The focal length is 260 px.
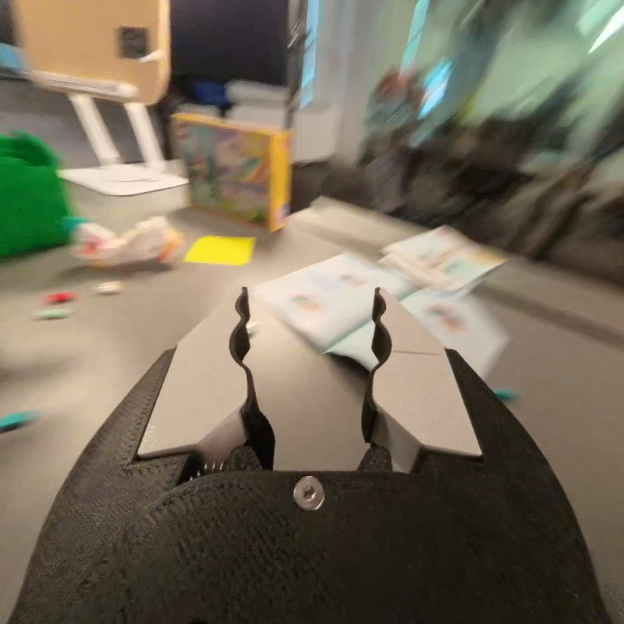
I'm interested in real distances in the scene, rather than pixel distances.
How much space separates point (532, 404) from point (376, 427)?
23.8cm

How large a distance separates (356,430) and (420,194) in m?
4.239

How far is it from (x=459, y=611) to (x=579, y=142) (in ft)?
20.786

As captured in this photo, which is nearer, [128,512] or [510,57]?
[128,512]

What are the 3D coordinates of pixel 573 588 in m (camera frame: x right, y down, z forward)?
(0.042, 0.044, 0.042)

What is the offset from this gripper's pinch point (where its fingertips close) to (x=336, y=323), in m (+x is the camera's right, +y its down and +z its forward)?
(0.025, 0.025, 0.118)

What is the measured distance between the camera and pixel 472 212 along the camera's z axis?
259.2cm

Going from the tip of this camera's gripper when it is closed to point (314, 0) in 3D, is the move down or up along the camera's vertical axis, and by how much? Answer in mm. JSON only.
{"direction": "up", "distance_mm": 4030}

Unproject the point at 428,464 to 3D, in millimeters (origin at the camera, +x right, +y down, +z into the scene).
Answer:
(27, 35, 60)

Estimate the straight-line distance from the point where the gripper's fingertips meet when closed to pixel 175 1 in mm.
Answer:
1880

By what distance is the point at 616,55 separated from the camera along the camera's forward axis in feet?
11.717

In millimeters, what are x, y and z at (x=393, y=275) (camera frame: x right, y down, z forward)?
(112, -50, 359)

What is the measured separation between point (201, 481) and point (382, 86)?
21.036ft

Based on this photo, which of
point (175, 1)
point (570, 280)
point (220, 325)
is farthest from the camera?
point (175, 1)

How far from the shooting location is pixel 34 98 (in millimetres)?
1907

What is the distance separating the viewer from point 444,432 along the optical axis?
65mm

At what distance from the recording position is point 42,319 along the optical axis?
0.238 metres

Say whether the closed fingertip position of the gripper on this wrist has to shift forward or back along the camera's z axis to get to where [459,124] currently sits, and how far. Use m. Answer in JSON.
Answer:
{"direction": "forward", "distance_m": 4.577}

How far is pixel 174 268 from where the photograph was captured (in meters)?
0.329

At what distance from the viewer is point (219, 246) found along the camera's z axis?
1.280ft

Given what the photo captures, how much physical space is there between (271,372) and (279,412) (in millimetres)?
37

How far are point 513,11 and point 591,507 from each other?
258.77 inches

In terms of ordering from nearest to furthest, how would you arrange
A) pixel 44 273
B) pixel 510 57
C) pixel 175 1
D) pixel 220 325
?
pixel 220 325 < pixel 44 273 < pixel 175 1 < pixel 510 57

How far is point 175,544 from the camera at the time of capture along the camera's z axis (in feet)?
0.144

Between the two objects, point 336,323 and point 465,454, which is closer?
point 465,454

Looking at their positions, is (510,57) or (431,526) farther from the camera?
(510,57)

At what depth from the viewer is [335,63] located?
4.115 m
